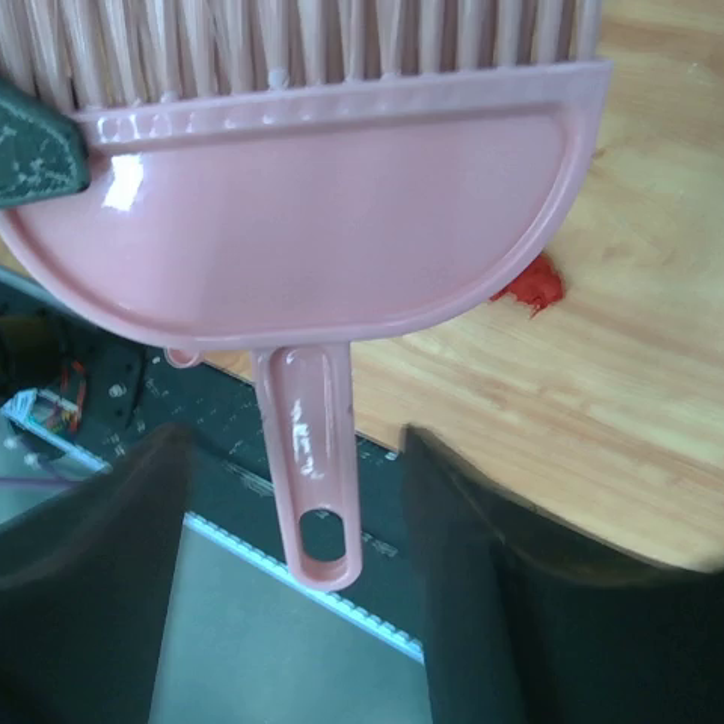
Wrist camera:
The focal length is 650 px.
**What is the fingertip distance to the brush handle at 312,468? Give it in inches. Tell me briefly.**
0.7 inches, roughly.

